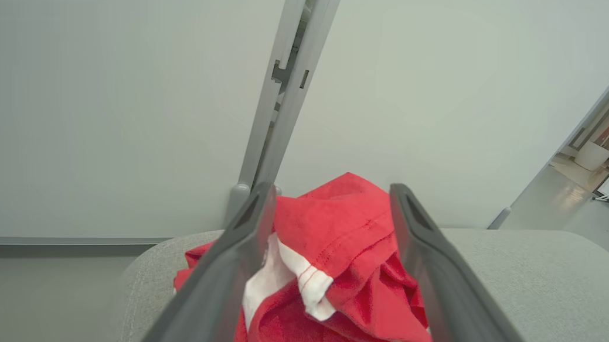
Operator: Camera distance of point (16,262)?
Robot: 22.2 in.
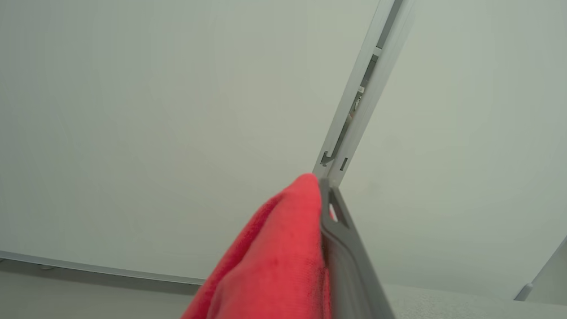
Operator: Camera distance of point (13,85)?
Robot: 20.5 in.
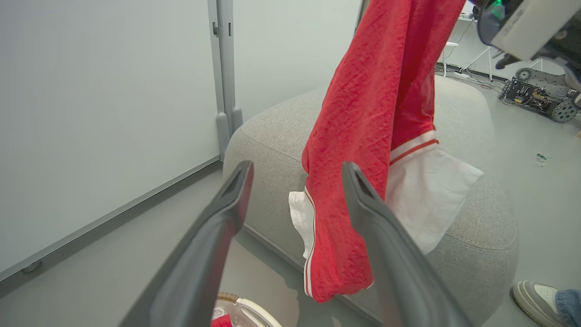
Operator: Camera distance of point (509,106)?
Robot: 83.7 in.
